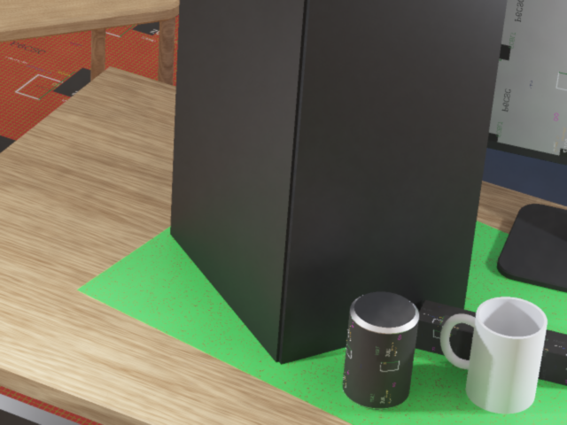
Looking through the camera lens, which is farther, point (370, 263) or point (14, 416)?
point (370, 263)

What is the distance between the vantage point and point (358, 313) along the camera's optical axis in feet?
6.969

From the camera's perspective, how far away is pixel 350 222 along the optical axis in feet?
7.087

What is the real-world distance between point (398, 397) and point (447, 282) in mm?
182

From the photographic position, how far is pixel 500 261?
2405mm

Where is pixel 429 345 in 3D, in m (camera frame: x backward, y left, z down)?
(-2.255, -0.164, 0.150)

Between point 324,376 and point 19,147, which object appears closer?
point 324,376

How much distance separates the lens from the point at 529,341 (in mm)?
2126

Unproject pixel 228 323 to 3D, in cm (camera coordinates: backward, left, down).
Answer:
(-228.1, 6.3, 12.7)

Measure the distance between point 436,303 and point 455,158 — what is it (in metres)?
0.184

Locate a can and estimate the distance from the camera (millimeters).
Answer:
(380, 350), 2117 millimeters

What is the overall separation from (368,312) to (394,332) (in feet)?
0.126

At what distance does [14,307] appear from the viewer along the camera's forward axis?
2.282m

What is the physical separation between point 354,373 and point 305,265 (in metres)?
0.128

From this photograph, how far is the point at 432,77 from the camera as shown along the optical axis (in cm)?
210.8

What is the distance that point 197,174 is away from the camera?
2314mm

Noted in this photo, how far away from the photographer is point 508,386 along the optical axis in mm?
2154
